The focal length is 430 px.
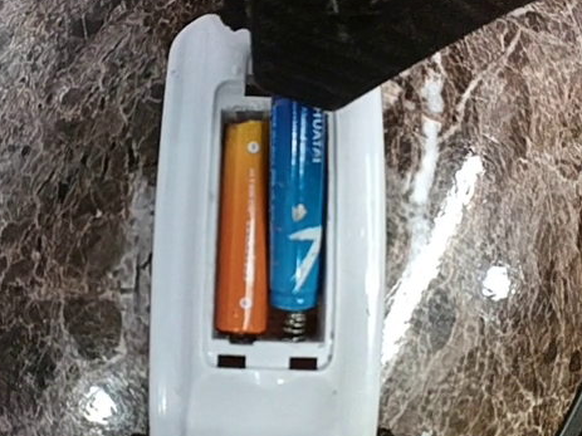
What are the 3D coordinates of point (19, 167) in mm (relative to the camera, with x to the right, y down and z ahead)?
(-72, -14, 99)

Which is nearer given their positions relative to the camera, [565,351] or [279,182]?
[279,182]

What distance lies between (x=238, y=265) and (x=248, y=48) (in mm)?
46

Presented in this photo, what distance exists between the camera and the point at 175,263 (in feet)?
0.269

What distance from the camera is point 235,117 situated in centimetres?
8.7

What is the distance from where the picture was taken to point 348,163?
8.6 cm

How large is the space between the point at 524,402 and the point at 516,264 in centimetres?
3.9

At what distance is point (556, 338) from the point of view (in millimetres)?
105

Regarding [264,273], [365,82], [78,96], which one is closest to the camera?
[365,82]

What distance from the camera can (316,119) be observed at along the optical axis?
0.272ft

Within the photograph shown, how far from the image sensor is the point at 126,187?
10.1 cm

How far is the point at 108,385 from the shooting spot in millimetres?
93

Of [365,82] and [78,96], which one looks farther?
[78,96]

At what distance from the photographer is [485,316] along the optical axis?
0.104 metres

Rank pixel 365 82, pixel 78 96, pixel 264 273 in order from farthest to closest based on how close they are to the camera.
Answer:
pixel 78 96 > pixel 264 273 > pixel 365 82

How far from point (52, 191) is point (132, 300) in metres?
0.036

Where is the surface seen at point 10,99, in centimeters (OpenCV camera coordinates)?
(-7.9, -3.4, 10.1)

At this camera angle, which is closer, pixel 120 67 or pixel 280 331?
pixel 280 331

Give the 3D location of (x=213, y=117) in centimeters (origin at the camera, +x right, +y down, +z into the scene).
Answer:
(-1.6, -2.1, 8.6)

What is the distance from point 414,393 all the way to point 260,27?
90 mm

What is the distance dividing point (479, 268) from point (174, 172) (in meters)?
0.079

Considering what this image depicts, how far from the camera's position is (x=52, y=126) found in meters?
0.101

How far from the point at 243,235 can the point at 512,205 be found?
0.076 meters
